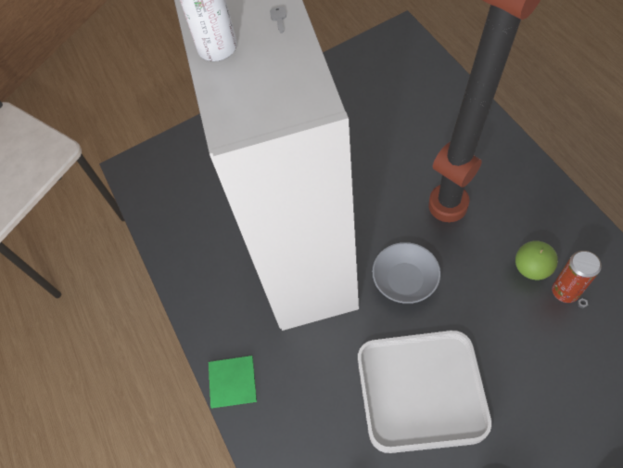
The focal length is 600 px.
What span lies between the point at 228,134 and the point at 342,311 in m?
0.62

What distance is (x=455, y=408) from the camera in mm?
1156

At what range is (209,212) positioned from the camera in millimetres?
1410

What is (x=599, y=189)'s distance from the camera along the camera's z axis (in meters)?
2.20

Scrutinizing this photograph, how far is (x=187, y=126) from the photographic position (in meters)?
1.54

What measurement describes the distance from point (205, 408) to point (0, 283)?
966 millimetres

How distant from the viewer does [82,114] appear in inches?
102.29

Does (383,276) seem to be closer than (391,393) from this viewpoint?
No

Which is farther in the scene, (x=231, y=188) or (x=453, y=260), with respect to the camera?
(x=453, y=260)

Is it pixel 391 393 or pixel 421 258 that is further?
pixel 421 258

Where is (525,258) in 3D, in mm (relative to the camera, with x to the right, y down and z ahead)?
(420, 48, 1222)

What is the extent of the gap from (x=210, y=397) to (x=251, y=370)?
0.320 ft

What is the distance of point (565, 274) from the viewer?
1.16 m

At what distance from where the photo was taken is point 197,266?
134.6 cm

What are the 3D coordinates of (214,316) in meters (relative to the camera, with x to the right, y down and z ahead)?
(-0.208, 0.176, 1.287)

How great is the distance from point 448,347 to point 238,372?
1.378ft

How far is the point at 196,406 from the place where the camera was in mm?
1959
